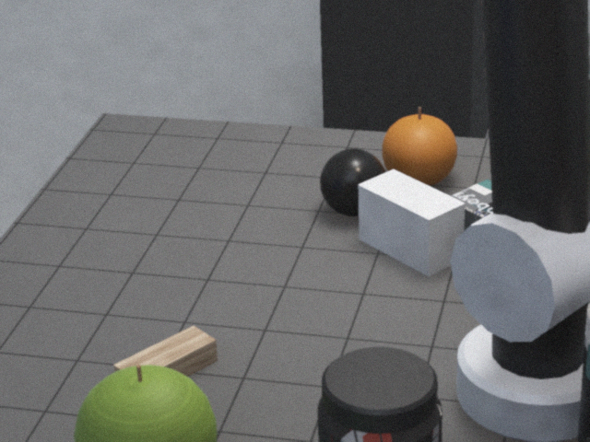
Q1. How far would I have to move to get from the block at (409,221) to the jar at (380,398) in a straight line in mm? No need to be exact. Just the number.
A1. 336

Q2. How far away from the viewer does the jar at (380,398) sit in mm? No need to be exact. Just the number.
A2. 722

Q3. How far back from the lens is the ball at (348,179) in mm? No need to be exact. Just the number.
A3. 1099

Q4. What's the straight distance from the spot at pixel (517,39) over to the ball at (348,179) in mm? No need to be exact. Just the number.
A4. 336

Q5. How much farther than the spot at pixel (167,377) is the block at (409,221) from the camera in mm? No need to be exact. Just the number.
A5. 222

